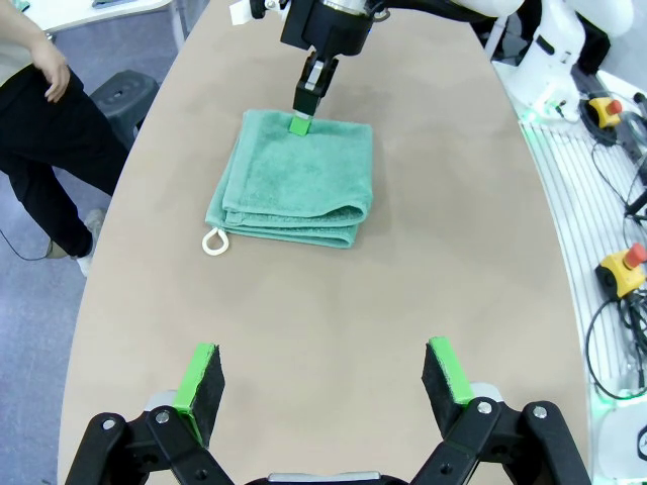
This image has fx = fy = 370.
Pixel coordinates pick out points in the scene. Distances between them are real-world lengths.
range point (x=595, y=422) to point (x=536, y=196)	0.39 meters.
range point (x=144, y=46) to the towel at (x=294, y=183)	2.39 meters.
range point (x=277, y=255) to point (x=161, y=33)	2.54 meters.
